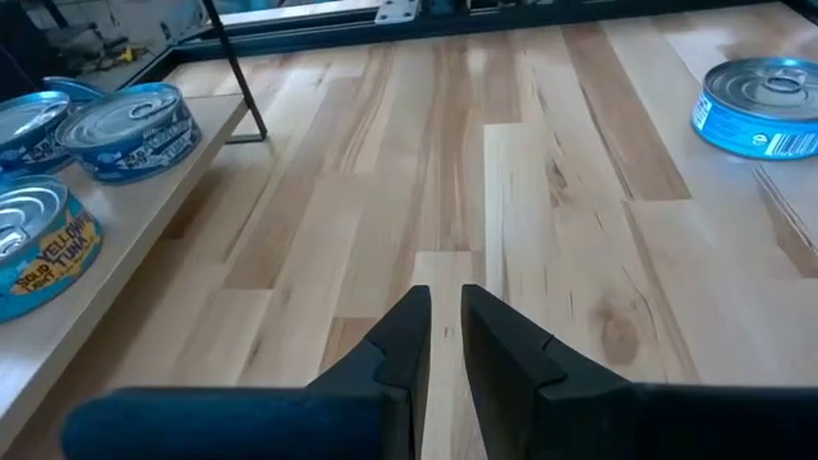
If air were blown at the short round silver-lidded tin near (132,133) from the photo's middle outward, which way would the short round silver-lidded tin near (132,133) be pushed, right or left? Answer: Left.
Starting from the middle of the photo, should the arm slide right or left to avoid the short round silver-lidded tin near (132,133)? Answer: Right.
